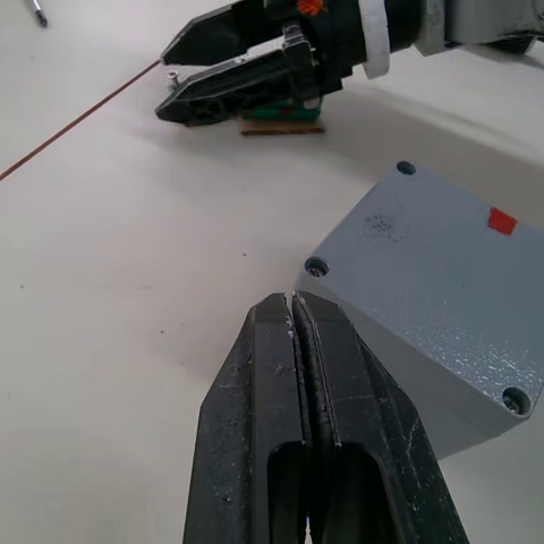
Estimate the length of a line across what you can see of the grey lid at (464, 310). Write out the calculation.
Actual span ≈ 8.0 cm
Edge pixels: (358, 204), (542, 388)
Span in pixels = sqrt((542 - 358)^2 + (388 - 204)^2) = 260 px
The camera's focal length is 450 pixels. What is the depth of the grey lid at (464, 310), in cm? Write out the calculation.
Distance = focal length * actual span / span in pixels = 450 * 8.0 / 260 = 13.8 cm
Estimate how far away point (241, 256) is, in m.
0.215
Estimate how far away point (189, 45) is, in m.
0.239
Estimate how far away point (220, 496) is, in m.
0.054
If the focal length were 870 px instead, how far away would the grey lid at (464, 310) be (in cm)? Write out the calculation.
Distance = focal length * actual span / span in pixels = 870 * 8.0 / 260 = 26.8 cm
